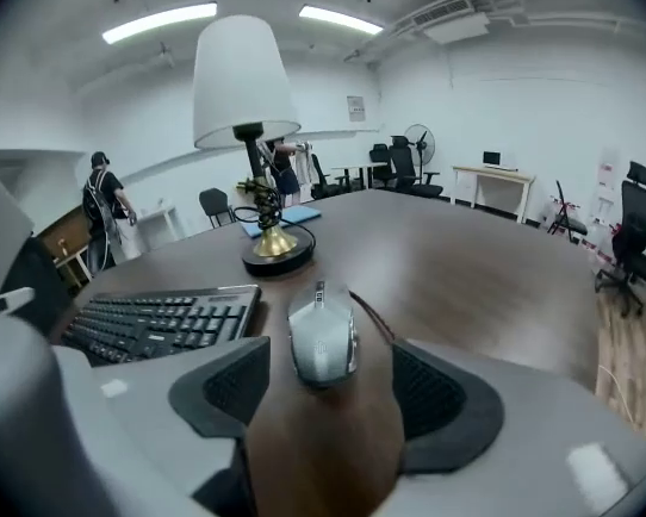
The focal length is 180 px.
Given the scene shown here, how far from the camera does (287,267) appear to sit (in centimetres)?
28.1

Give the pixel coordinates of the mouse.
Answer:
[322,349]

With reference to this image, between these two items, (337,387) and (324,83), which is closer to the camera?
(337,387)

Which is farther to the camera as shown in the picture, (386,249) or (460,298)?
(386,249)

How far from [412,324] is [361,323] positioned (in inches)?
2.14

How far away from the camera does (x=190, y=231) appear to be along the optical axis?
3092mm

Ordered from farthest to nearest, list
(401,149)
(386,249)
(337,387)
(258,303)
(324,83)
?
(324,83) > (401,149) > (386,249) > (258,303) > (337,387)

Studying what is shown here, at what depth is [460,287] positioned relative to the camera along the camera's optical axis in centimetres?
20.1

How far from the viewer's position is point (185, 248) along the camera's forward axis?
0.454 meters

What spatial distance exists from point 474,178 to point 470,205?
53.0 centimetres

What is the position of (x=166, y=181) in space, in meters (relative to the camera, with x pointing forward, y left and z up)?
(2.476, 2.828, 1.346)

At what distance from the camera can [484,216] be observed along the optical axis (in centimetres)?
38.3

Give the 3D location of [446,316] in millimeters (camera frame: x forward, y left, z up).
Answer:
(171, -135, -65)

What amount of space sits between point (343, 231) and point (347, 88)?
4.661m

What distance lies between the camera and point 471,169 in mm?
1761

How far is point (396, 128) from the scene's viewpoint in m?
3.513

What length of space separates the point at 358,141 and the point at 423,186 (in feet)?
8.145

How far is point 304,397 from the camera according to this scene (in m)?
0.129
